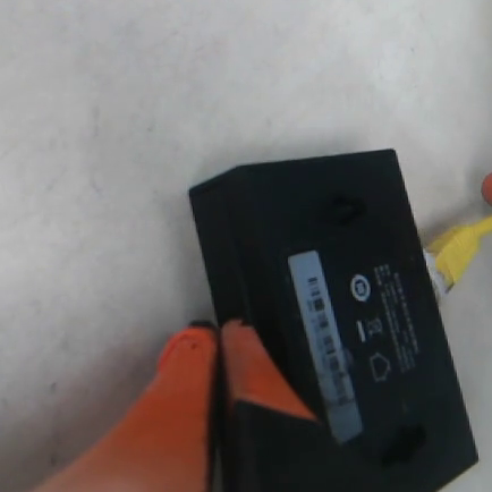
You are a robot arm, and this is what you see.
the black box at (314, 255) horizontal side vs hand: Right
